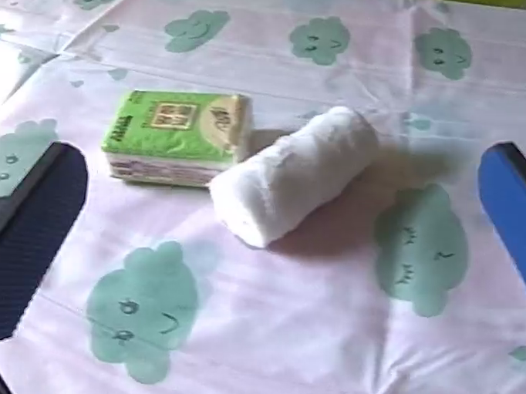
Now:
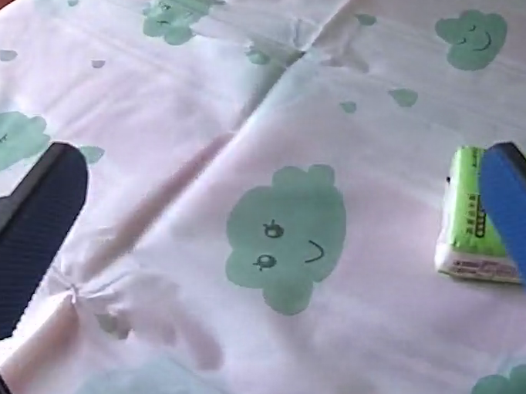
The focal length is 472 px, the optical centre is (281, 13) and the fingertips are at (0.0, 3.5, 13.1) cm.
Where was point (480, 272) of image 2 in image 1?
[134, 173]
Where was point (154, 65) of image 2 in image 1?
out of view
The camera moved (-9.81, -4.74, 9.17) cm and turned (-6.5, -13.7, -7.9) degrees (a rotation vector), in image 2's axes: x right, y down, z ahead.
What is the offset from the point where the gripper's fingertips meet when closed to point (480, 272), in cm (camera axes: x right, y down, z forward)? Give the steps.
Same point in image 1: (134, 173)
Lens distortion: too large to triangulate
Depth ≈ 14.0 cm
Right of the camera ≈ 7.1 cm
Down from the camera ≈ 9.3 cm
Offset = (right, down, depth) - fingertips = (7.1, 9.3, 14.0) - (0.0, 3.5, 13.1) = (7.1, 5.8, 0.9) cm
Between the fingers? no
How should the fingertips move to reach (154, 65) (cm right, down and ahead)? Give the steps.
Same point in image 1: out of view, so can't triangulate
Depth ≈ 25.1 cm
Right of the camera ≈ -7.0 cm
Down from the camera ≈ 2.9 cm
Offset = (right, down, depth) - fingertips = (-7.0, 2.9, 25.1) - (0.0, 3.5, 13.1) = (-7.0, -0.6, 12.0) cm
Between the fingers? no
